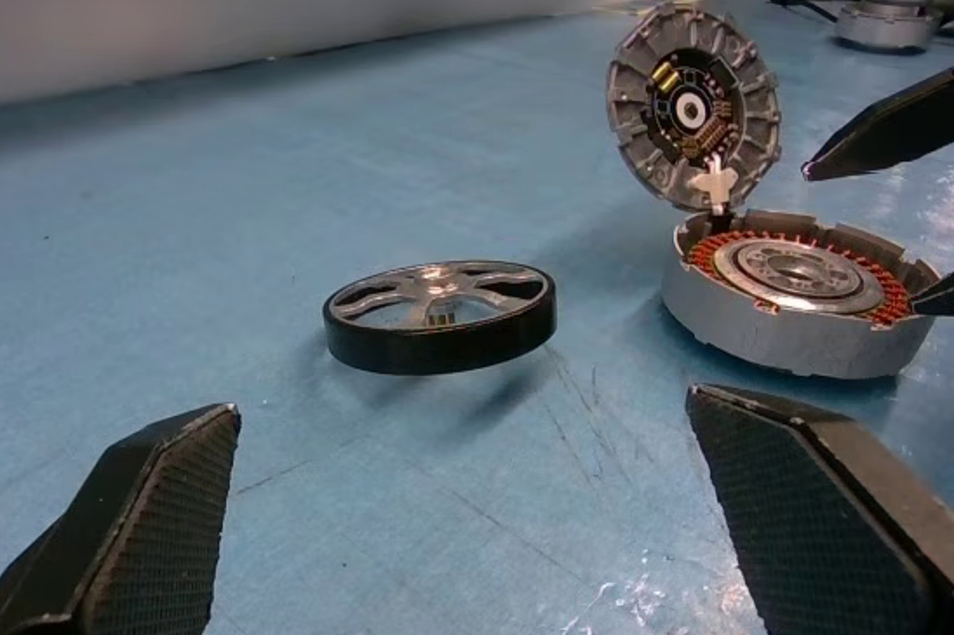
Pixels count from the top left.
6 cm wide hole, the lid at (693, 106) pass or not
No.
Where along the depth axis is the lid at (693, 106), counting from the camera?
29.2 cm.
